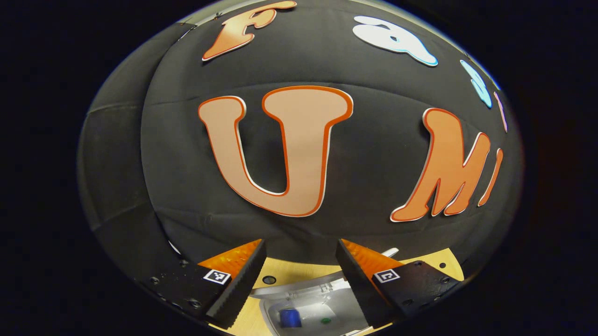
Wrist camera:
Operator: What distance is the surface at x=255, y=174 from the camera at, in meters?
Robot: Roughly 0.36 m from the viewpoint.
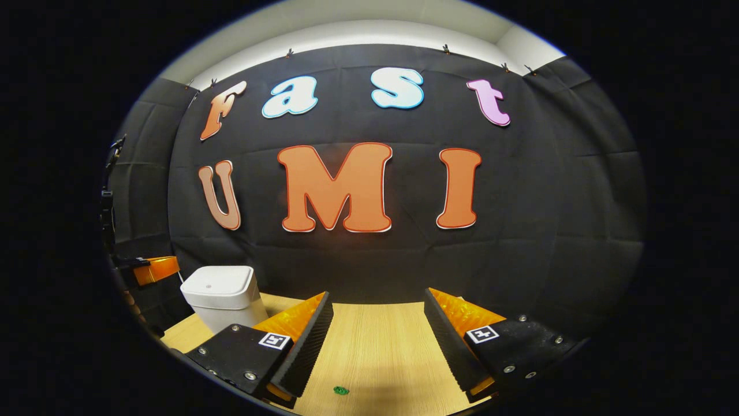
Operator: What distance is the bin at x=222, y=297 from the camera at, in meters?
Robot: Roughly 0.32 m from the viewpoint.
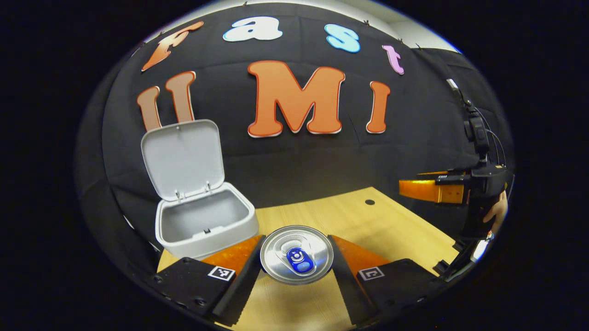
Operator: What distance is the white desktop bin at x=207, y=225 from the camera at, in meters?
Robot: Roughly 0.41 m from the viewpoint.
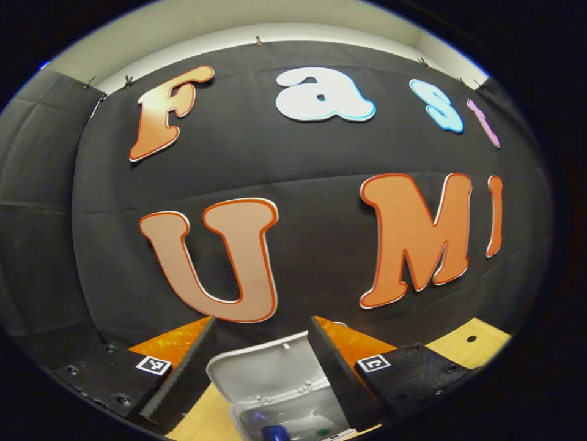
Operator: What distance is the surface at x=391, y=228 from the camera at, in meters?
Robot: Roughly 0.39 m from the viewpoint.
